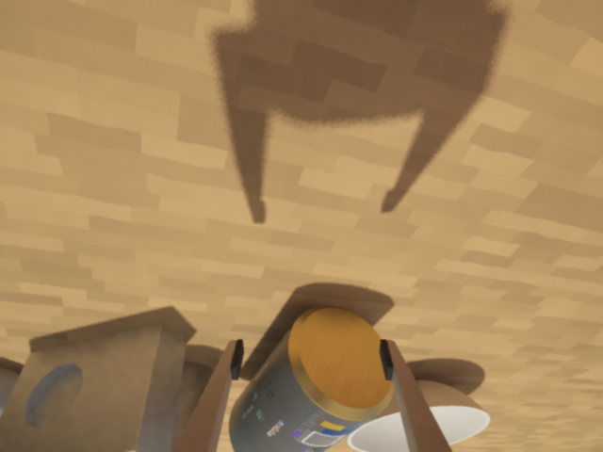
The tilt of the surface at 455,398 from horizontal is 61°.
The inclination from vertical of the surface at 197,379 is 2°.
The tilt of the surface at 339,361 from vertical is 0°.
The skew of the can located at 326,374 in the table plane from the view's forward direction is 28°.
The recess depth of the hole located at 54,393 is 0.7cm.
